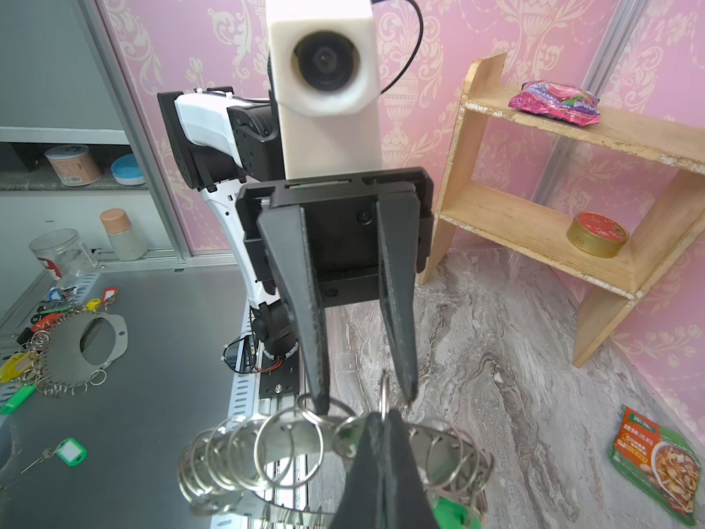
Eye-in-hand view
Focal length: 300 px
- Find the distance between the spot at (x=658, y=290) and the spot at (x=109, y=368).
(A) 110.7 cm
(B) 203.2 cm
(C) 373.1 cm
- (A) 110.7 cm
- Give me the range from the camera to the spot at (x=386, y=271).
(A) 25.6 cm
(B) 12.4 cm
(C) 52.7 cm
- (B) 12.4 cm
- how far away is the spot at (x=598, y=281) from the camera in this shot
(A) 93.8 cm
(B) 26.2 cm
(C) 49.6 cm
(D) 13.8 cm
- (C) 49.6 cm
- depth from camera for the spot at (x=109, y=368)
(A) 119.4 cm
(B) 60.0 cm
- (B) 60.0 cm
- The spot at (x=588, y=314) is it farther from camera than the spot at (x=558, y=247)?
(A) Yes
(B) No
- (A) Yes
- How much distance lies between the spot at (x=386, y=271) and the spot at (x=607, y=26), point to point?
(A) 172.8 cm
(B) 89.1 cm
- (B) 89.1 cm
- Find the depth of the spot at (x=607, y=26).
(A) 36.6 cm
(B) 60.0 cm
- (B) 60.0 cm
